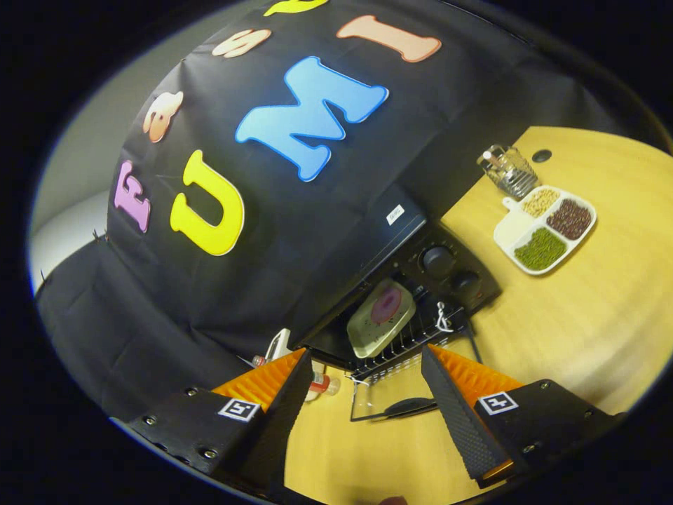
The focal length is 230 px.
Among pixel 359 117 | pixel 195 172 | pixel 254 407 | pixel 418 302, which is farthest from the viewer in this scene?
pixel 195 172

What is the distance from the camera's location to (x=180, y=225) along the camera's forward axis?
75.3 cm

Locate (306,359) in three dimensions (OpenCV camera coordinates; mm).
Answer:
(-22, 80, 133)

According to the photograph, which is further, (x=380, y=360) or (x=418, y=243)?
(x=380, y=360)

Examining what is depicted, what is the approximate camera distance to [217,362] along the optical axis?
0.875 meters

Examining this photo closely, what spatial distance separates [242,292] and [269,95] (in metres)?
0.822

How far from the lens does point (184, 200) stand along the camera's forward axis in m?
0.706

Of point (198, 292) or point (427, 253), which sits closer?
point (427, 253)

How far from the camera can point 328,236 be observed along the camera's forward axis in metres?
0.710

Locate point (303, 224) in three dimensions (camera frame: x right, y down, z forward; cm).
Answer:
(-10.6, -10.1, 70.2)

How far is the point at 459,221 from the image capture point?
502 mm

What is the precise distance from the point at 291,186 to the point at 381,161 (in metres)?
0.278

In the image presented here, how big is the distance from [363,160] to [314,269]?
438 mm

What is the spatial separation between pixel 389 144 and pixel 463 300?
494 mm

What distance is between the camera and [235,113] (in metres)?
0.552

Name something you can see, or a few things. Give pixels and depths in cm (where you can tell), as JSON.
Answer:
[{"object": "wire holder", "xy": [507, 172]}, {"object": "plate", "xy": [379, 319], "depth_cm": 37.6}, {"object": "oven", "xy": [432, 262], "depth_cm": 24.0}, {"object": "lowered door", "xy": [401, 405], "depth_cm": 25.0}]

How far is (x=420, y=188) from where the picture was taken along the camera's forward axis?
1.905ft

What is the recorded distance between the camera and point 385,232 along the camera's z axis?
1.014 ft
